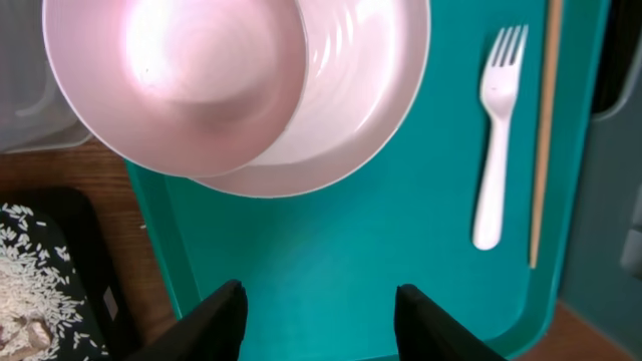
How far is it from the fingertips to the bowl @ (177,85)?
6.3 inches
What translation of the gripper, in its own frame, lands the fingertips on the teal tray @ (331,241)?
right by 0.3 inches / down by 3.1 inches / forward by 5.2 inches
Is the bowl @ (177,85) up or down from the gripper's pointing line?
up
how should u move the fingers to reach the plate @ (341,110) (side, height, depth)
right by 0.5 inches / up by 0.8 inches / forward by 5.4 inches
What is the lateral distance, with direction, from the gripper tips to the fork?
right by 4.7 inches
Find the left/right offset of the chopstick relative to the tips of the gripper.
right by 6.2 inches
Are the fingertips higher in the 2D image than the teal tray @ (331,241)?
no
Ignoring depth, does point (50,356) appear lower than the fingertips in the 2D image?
yes
